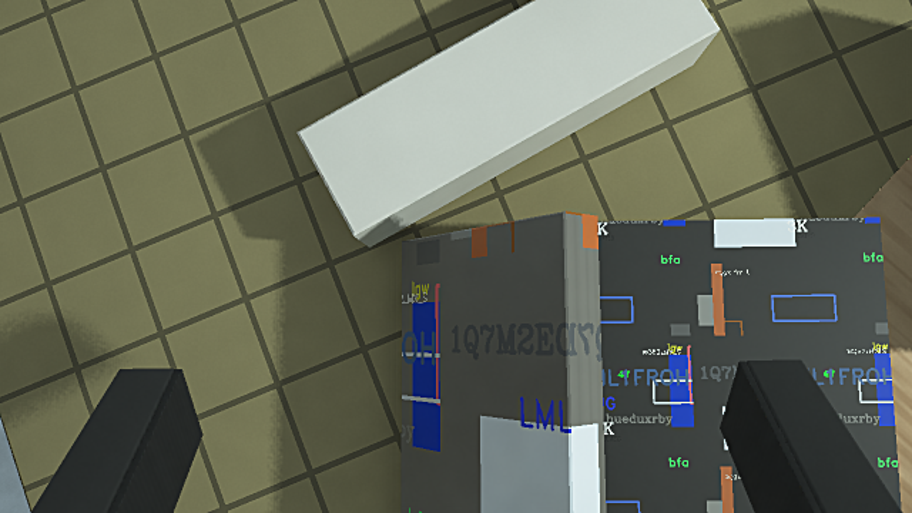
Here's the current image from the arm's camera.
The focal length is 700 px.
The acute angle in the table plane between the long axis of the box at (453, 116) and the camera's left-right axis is 29°.
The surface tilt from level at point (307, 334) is 0°.
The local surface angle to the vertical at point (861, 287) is 90°.
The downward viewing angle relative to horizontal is 83°.
